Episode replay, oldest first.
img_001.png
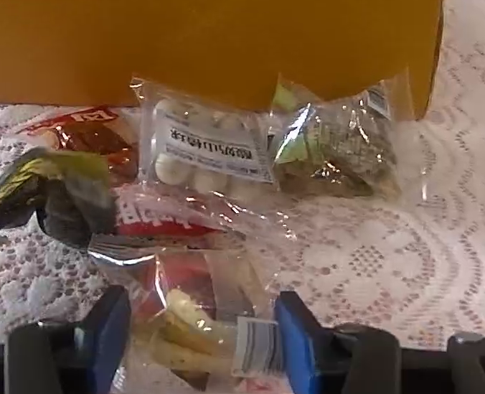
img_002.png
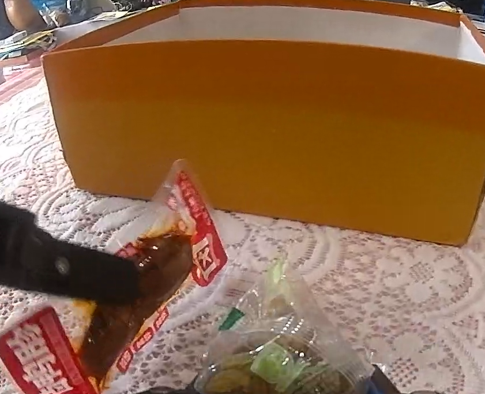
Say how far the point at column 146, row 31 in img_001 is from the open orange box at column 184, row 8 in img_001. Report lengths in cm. 2.7 cm
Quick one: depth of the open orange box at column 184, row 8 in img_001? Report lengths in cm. 25.9 cm
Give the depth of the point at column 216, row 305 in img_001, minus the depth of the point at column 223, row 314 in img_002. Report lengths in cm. -7.9 cm
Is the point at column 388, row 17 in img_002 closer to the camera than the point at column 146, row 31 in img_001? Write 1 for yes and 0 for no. 0
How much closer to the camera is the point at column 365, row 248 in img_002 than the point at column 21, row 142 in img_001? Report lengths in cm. 5.1 cm
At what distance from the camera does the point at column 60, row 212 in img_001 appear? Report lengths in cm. 20.0 cm
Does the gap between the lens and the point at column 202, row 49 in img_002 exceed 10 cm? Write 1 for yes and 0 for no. 1
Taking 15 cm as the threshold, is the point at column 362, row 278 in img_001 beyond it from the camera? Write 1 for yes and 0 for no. 1
